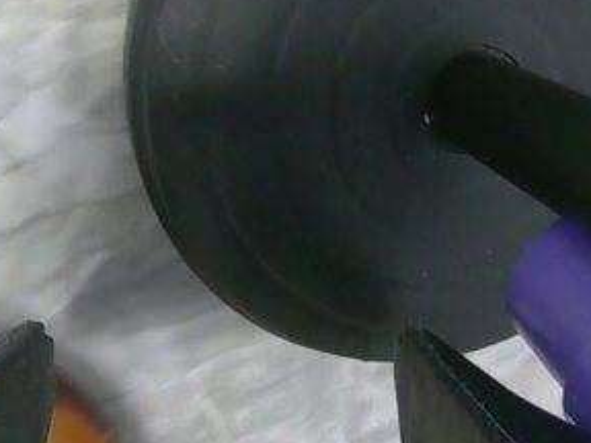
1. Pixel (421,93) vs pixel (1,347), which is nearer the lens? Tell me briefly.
Going with pixel (1,347).
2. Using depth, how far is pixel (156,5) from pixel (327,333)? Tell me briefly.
Looks like 73 mm.
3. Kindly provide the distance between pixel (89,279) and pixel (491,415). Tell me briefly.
Straight line: 88 mm.
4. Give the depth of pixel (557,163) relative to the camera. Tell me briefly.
Pixel (557,163) sits about 114 mm away.
